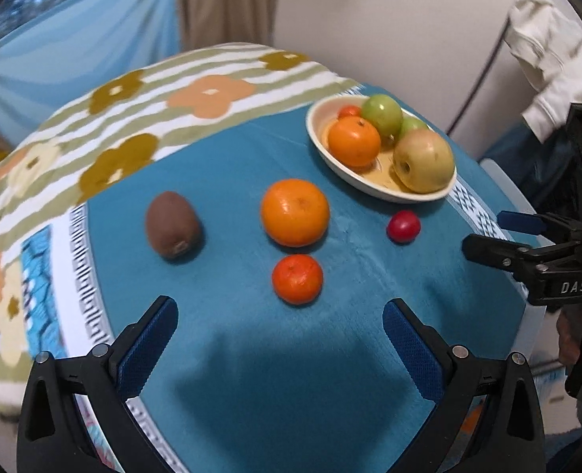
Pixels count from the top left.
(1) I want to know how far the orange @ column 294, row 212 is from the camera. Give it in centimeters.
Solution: It's about 18.3 cm away.
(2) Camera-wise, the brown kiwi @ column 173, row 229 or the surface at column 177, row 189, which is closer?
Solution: The brown kiwi @ column 173, row 229 is closer.
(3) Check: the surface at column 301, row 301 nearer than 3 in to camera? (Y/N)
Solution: N
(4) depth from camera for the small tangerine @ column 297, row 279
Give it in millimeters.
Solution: The small tangerine @ column 297, row 279 sits about 169 mm away.
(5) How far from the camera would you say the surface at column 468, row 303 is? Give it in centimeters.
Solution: 19.8 cm, roughly.
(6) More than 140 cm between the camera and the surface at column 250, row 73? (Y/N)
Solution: N
